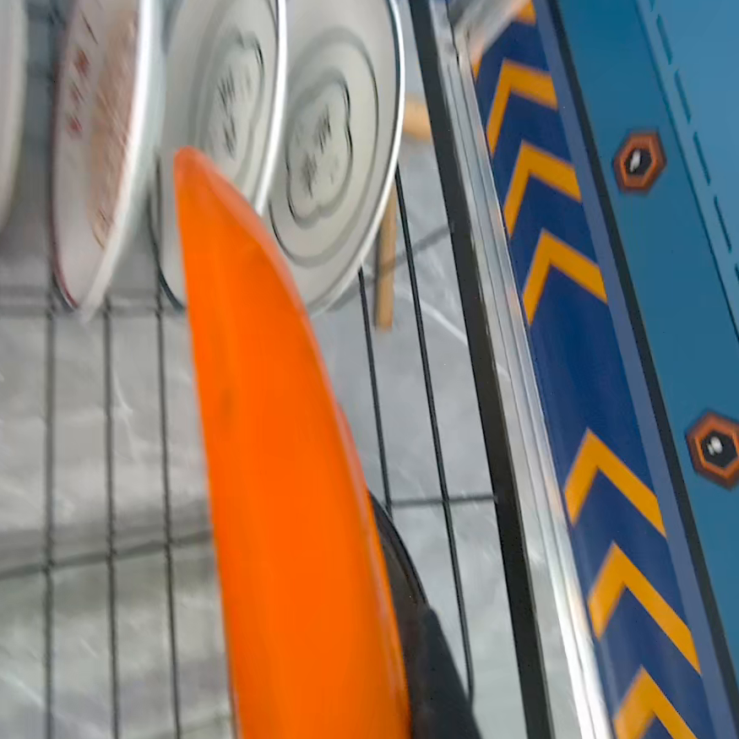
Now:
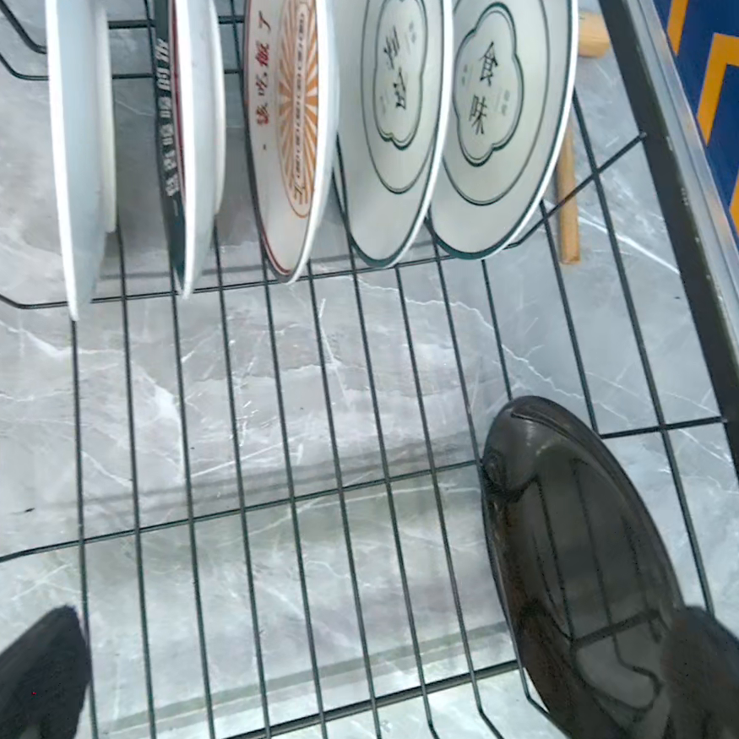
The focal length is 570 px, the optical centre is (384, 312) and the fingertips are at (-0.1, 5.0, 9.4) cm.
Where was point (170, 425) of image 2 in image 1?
out of view
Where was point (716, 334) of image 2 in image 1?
[495, 417]
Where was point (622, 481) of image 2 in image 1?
[400, 561]
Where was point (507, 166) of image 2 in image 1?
[331, 229]
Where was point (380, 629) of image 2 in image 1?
[139, 714]
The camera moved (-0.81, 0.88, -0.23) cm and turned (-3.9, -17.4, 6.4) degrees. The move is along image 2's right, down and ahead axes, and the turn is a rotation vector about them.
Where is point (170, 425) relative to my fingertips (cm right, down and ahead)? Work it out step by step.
In image 1: out of view, so can't triangulate
Estimated depth ≈ 32.5 cm
Right of the camera ≈ -12.2 cm
Down from the camera ≈ 6.0 cm
Offset = (right, down, depth) − fingertips = (-12.2, 6.0, 32.5) − (-0.1, 5.0, 9.4) = (-12.1, 1.0, 23.1) cm
Would closing now pinch that exact spot? no
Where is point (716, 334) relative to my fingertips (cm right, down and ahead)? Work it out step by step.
In image 1: (495, 417)
Lens distortion: small, but non-square pixels can throw off triangulation
Estimated depth ≈ 21.8 cm
Right of the camera = (x − centre x) × depth ÷ focal length = (716 − 384) × 21.8 ÷ 570 = 12.7 cm
Down from the camera = (y − centre y) × depth ÷ focal length = (334 − 312) × 21.8 ÷ 570 = 0.8 cm
Offset = (right, down, depth) − fingertips = (12.7, 0.8, 21.8) − (-0.1, 5.0, 9.4) = (12.8, -4.2, 12.4) cm
Would closing now pinch that exact spot? no
